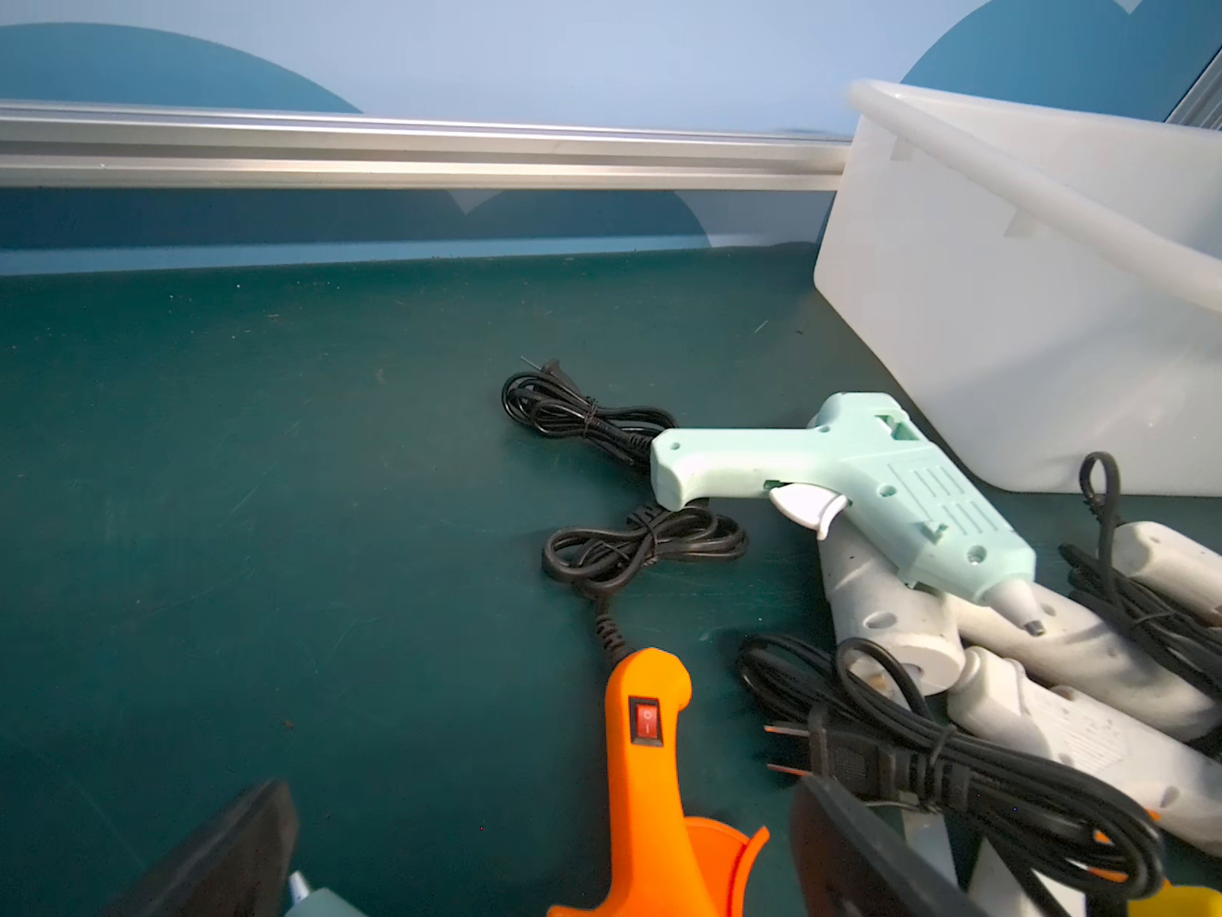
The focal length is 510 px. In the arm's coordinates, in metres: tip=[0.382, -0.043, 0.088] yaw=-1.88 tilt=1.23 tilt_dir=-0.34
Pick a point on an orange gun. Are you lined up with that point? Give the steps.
Orange gun: pixel (682, 861)
Where the gripper would land if it went straight down: (526, 857)
Offset right in the image ≈ 0.040 m
Offset up in the image ≈ -0.003 m
Image right, in the arm's axes = (cos(yaw), sin(yaw)) = (cos(-1.88), sin(-1.88)) = (-0.304, -0.953)
Image up, in the arm's axes = (-sin(yaw), cos(yaw)) = (0.953, -0.304)
Move = offset right × image right + offset up × image up = 0.040 × (-0.304, -0.953) + (-0.003) × (0.953, -0.304) = (-0.015, -0.037) m
Goal = tip + move = (0.382, -0.043) + (-0.015, -0.037) = (0.367, -0.080) m
Distance to move = √((-0.015)² + (-0.037)²) = 0.040 m
Lined up (within 0.02 m)? 0.040 ≥ 0.02, so no
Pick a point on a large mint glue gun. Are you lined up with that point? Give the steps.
Large mint glue gun: pixel (860, 463)
Where the gripper would land if it went straight down: (526, 857)
Offset right in the image ≈ 0.123 m
Offset up in the image ≈ 0.113 m
Image right, in the arm's axes = (cos(yaw), sin(yaw)) = (cos(-1.88), sin(-1.88)) = (-0.304, -0.953)
Image up, in the arm's axes = (-sin(yaw), cos(yaw)) = (0.953, -0.304)
Move = offset right × image right + offset up × image up = 0.123 × (-0.304, -0.953) + 0.113 × (0.953, -0.304) = (0.070, -0.152) m
Goal = tip + move = (0.382, -0.043) + (0.070, -0.152) = (0.452, -0.195) m
Distance to move = √(0.070² + (-0.152)²) = 0.167 m
Lined up (within 0.02 m)? 0.167 ≥ 0.02, so no
